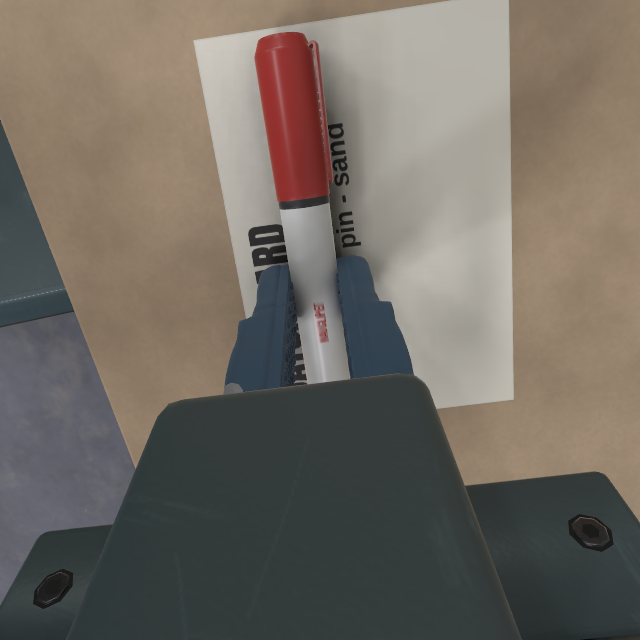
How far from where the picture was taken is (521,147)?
0.523ft

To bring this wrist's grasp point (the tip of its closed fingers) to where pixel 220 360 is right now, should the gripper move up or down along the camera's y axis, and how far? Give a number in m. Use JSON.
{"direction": "down", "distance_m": 0.031}

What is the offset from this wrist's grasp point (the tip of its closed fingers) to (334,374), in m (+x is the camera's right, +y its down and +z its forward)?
(0.007, 0.035, -0.003)

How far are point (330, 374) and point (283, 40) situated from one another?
0.108 metres

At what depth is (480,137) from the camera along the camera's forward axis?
15.8 cm

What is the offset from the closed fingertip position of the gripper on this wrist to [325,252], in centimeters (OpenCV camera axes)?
(0.3, -0.8, -1.7)

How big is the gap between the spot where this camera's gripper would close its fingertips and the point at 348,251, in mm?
17

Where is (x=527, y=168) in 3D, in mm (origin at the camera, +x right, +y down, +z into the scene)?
(75, -55, 162)

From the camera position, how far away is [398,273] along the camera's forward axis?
0.564 feet

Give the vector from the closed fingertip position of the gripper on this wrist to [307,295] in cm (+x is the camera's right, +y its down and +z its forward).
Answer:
(-0.3, 0.6, -1.3)

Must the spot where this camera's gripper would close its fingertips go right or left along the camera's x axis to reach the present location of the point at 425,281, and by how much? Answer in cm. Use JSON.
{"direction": "right", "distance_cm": 4.2}

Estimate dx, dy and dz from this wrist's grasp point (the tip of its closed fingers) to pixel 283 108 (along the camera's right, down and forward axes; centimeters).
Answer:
(-0.9, -4.9, -3.4)

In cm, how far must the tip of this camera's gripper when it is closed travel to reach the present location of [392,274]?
3.0

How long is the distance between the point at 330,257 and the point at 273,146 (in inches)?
1.56

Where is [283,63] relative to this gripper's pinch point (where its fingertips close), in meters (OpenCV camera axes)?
(-0.009, -0.060, -0.039)

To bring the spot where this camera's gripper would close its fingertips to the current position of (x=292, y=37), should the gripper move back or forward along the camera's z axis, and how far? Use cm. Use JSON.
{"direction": "back", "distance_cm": 3.9}

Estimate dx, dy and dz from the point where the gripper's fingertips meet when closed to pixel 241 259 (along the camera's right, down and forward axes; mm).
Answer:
(-28, -8, 2)

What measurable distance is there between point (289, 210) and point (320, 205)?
0.010 m

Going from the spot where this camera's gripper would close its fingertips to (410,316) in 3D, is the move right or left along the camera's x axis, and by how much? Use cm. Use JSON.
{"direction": "right", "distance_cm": 3.7}

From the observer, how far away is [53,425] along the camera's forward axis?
1.089m
